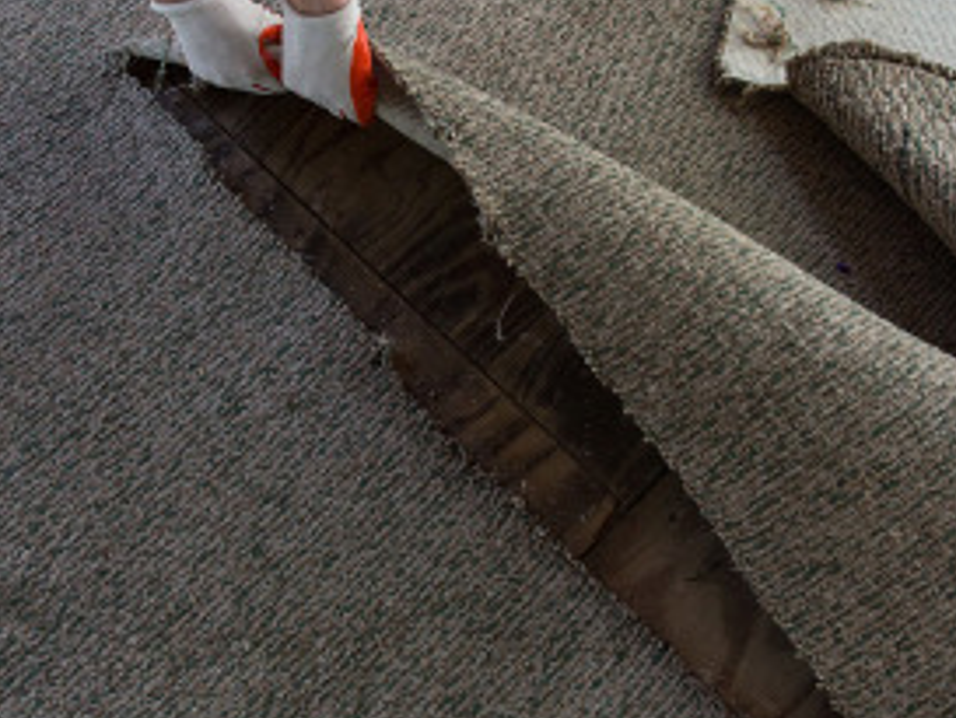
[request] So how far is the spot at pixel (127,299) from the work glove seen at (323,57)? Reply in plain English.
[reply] Roughly 33 centimetres in a straight line.
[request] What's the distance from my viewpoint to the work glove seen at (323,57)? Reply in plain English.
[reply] Looks like 126 centimetres.
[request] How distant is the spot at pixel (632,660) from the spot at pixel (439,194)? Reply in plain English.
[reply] Somewhere around 49 centimetres.
